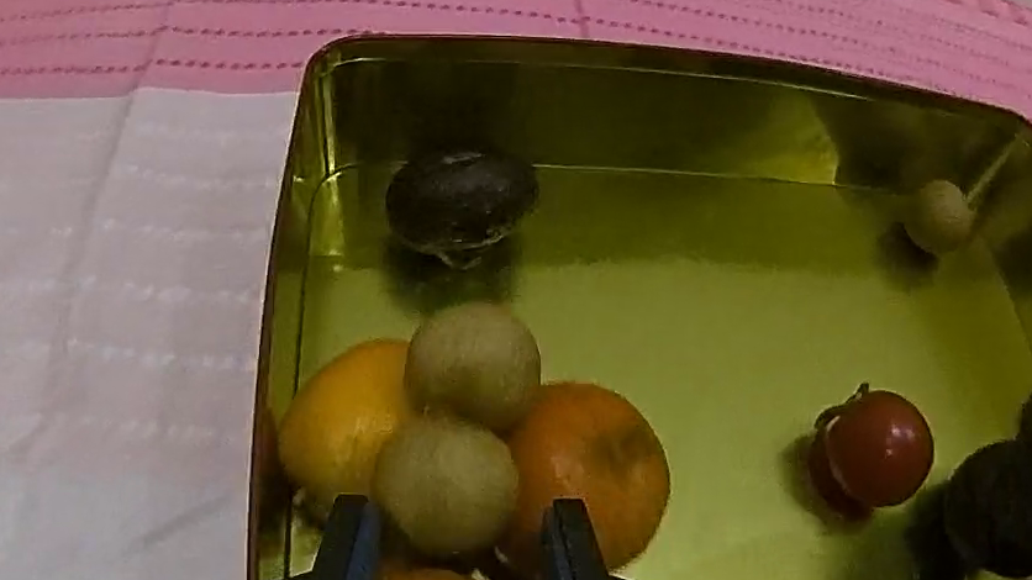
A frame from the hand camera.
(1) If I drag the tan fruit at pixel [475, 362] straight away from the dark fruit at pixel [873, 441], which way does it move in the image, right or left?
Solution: Left.
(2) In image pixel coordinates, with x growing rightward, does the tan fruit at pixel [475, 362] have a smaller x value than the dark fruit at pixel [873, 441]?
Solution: Yes.
